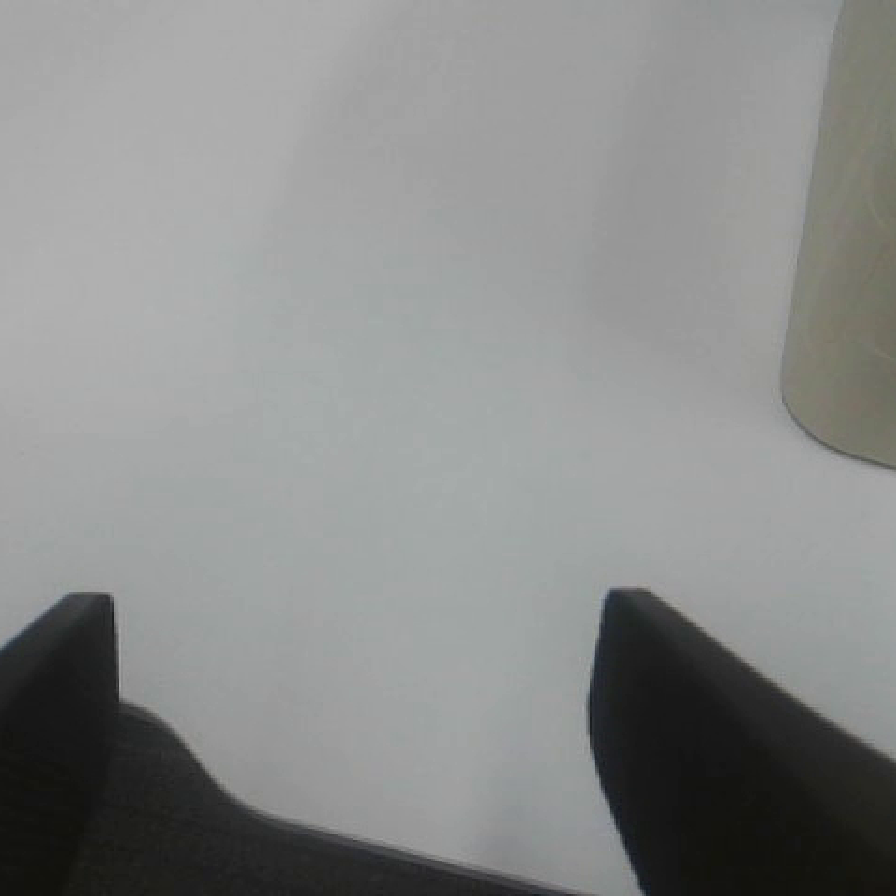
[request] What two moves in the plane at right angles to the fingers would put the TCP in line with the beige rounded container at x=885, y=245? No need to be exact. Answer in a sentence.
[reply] Lining the jaws up with the beige rounded container at x=885, y=245 requires a translation of 0.17 meters to the right and 0.02 meters up.
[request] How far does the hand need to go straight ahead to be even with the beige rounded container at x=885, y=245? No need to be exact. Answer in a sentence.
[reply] Projected onto the approach axis, the distance from the fingertips to the beige rounded container at x=885, y=245 comes to 0.19 meters.
